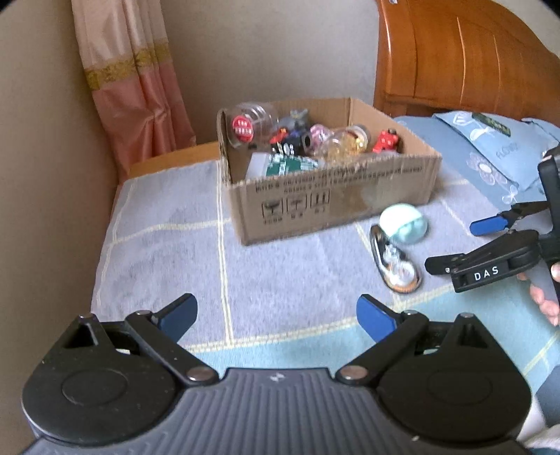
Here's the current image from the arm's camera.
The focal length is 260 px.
> Distance of the point at [483, 222] relative to the point at [480, 97]? Report lengths in centimeters. Roughly is fine. Leave out the unit.
96
> At which pixel can you see a pink curtain, and how far away, in centimeters? Answer "can't see it" if you can't see it.
[137, 77], 47 centimeters
> Give a pixel on a pale mint oval case, and its distance along the optical axis in centimeters. Answer "can't see it" if you can't see it.
[404, 222], 26 centimeters
> Please tell me the depth of the cardboard box at [336, 196] as seen from the camera. Report lengths in centimeters. Roughly is fine. Leave out the unit. Answer "can't see it" if you can't see it.
26
